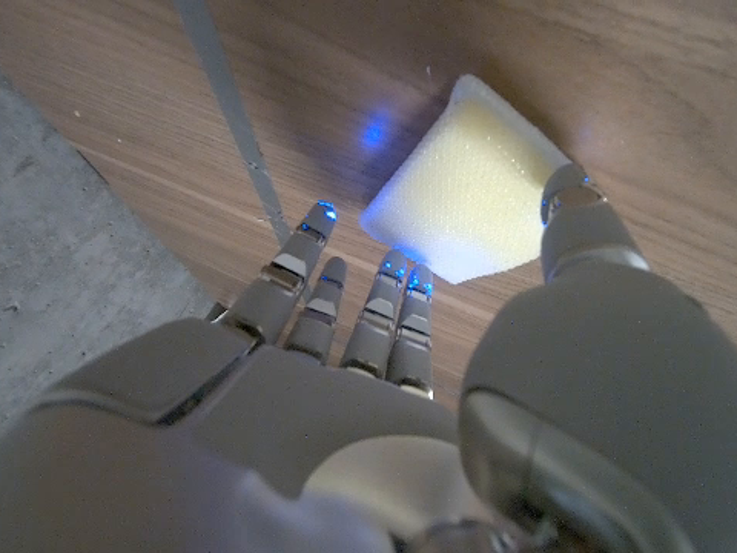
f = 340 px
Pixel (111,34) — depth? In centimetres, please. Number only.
19.2
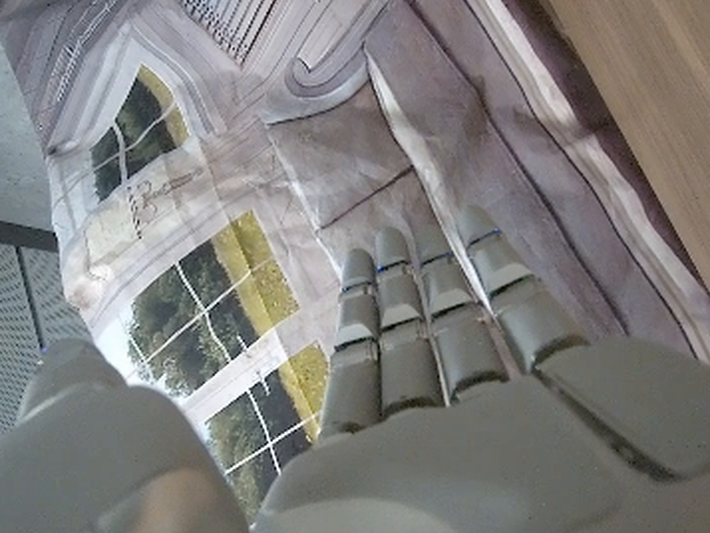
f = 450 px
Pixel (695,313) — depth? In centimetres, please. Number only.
45.0
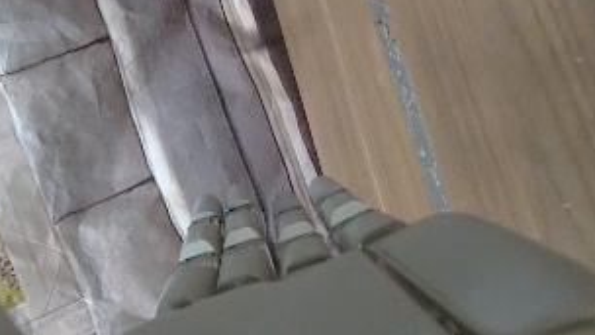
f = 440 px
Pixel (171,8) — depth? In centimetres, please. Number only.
58.4
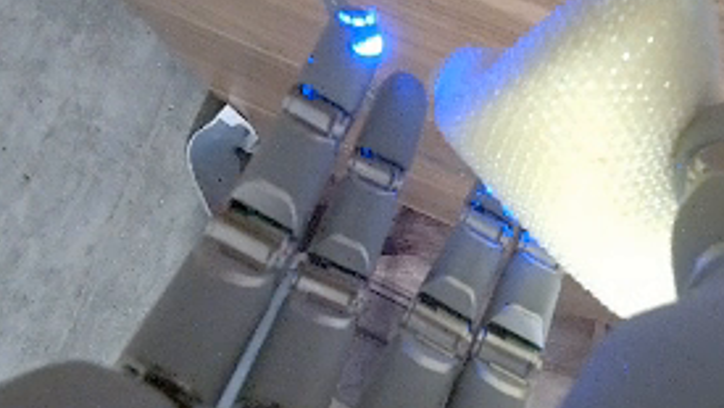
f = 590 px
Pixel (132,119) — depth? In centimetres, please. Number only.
59.1
